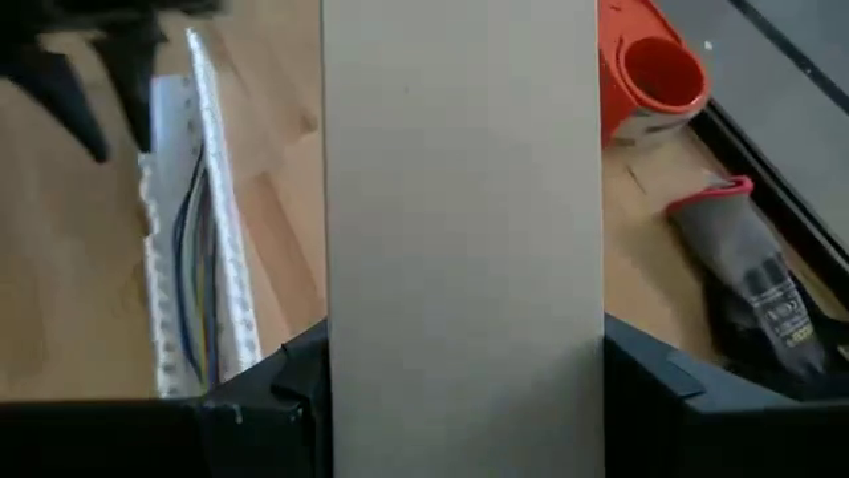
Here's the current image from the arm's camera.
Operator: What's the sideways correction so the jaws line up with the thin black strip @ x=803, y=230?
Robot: Looks like 12 inches right.
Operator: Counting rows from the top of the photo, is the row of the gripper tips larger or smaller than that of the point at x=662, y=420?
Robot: The row number is smaller for the gripper tips.
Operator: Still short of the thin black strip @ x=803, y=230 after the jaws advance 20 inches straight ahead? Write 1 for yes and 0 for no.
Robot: 0
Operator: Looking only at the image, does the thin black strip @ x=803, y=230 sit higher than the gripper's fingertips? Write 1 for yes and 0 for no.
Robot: 1.
